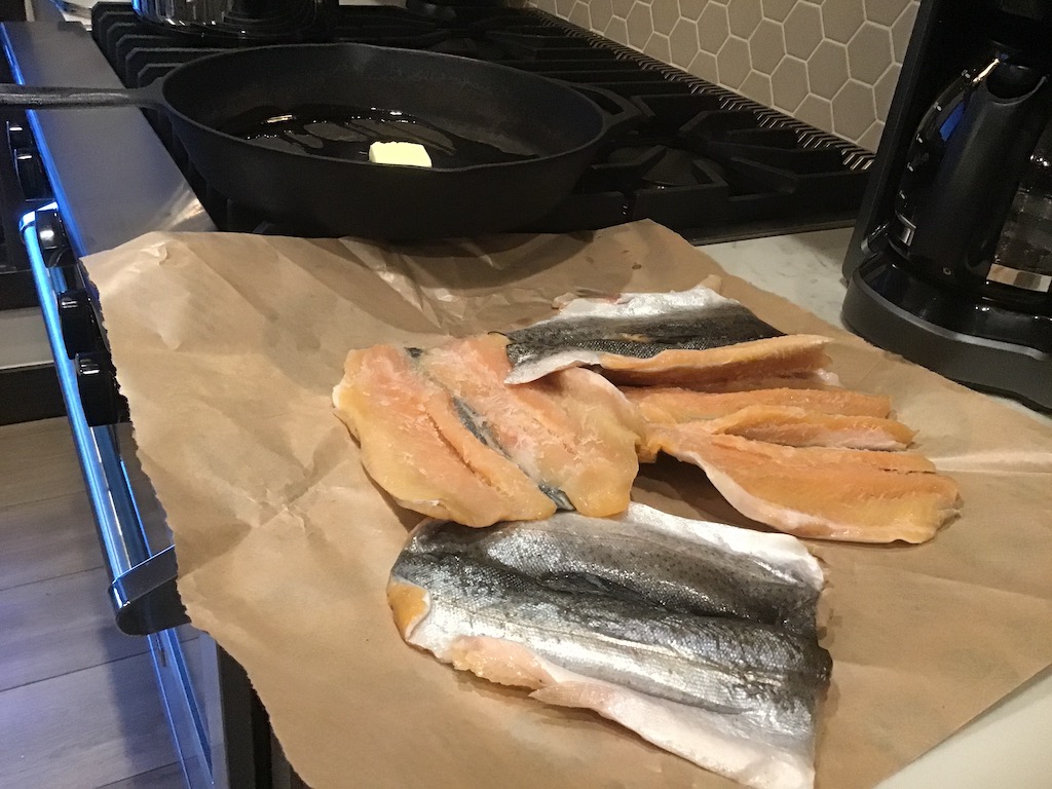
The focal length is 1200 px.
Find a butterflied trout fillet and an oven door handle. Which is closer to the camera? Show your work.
Butterflied trout fillet: pixel (662, 340), depth ≈ 78.9 cm
Oven door handle: pixel (104, 468), depth ≈ 87.0 cm
Depths: 78.9 < 87.0
Closer to the camera: butterflied trout fillet
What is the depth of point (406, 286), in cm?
85.2
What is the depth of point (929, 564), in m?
0.670
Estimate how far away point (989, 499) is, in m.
0.712
